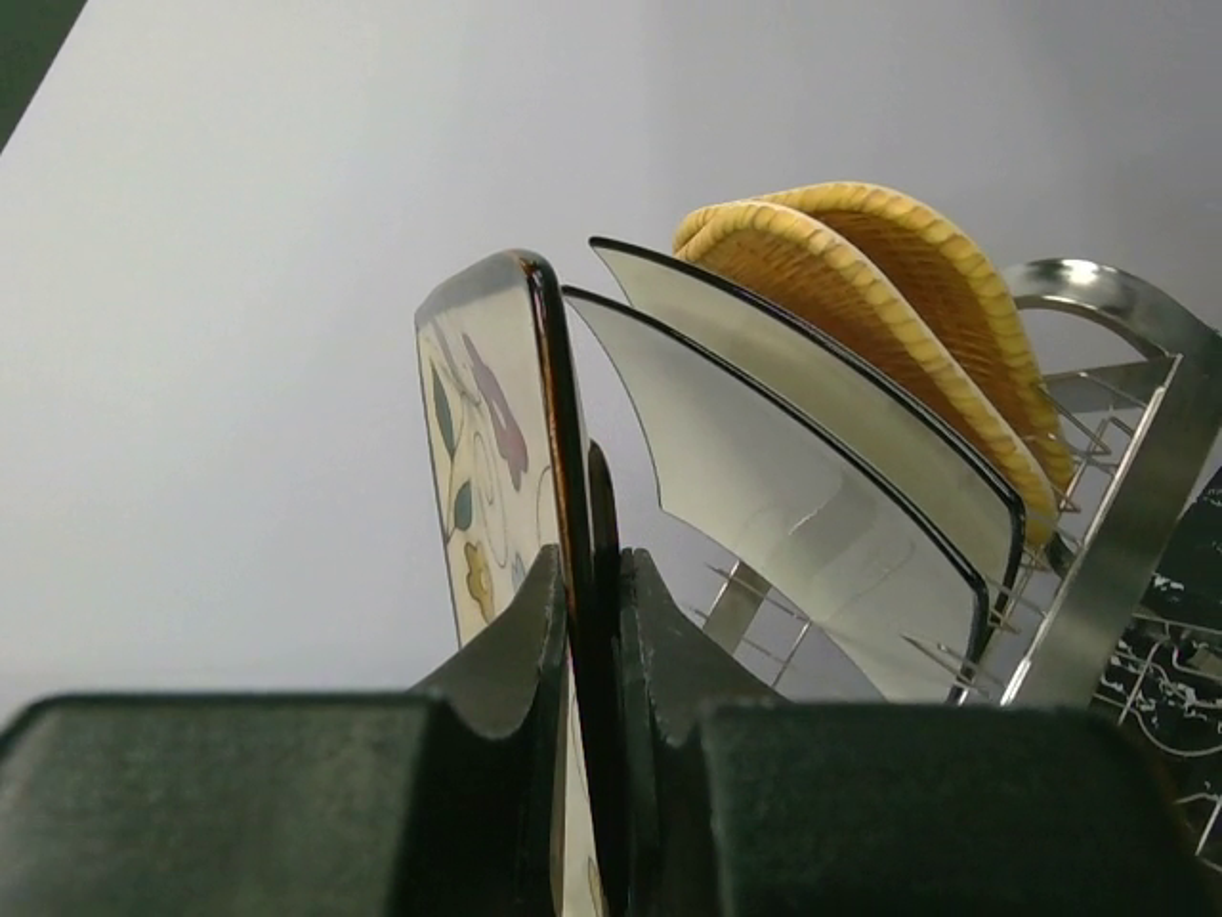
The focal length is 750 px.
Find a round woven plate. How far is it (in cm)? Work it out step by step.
Position in the image: (774, 249)
Edges: (714, 208), (1049, 481)
Size in the image = √((1049 - 714)² + (481 - 208)²) = 432 px
Physical size ≈ 16.6 cm
Distance from the camera = focal length · physical size / size in the image = 750 · 16.6 / 432 = 28.8 cm
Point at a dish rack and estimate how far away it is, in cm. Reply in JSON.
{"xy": [1075, 640], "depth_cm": 25.3}
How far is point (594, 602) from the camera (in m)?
0.112
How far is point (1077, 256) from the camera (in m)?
0.593
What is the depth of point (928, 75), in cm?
55.5
